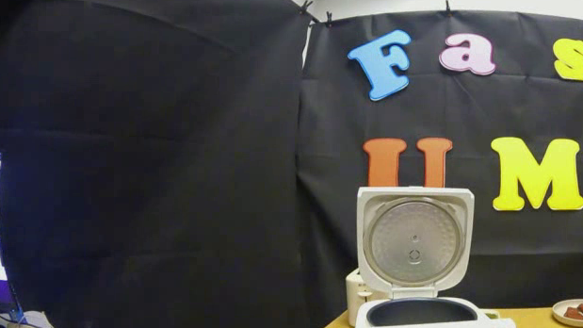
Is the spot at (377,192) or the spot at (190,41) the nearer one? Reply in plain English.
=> The nearer one is the spot at (377,192).
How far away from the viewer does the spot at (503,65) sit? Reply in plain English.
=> Estimated at 84.1 centimeters.
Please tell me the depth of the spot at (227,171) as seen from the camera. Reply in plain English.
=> The spot at (227,171) sits about 88.7 centimeters away.
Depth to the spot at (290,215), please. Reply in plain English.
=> The depth is 101.7 centimeters.
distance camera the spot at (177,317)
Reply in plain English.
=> Depth: 67.7 centimeters.
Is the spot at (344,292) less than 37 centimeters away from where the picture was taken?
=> Nope
